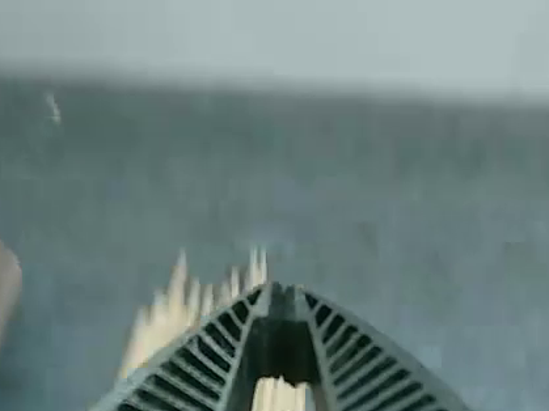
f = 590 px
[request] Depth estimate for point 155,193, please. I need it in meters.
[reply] Point 155,193 sits about 0.389 meters away.
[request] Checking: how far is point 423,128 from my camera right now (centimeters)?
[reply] Roughly 43.6 centimeters.
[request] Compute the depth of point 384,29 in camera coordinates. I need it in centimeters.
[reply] That's 45.9 centimeters.
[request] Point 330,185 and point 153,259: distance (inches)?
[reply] About 4.9 inches apart.
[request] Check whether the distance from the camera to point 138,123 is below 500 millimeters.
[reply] yes
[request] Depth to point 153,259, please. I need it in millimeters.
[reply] It's roughly 359 millimeters from the lens.
